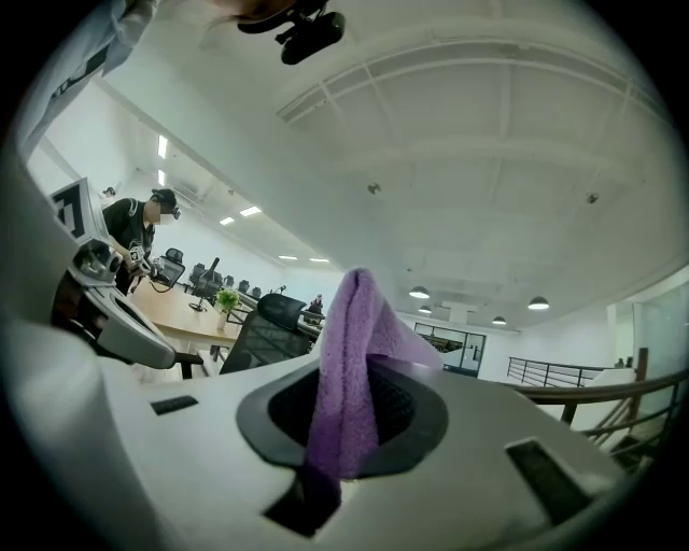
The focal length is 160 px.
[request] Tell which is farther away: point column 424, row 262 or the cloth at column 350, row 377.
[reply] point column 424, row 262
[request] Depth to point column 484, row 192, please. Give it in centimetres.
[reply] roughly 199.2 cm
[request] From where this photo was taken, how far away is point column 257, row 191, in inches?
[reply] roughly 72.2 in
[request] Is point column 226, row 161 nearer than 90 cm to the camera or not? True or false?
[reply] false
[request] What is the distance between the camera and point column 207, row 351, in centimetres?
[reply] roughly 159.6 cm
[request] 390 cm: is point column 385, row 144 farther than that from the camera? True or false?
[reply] false
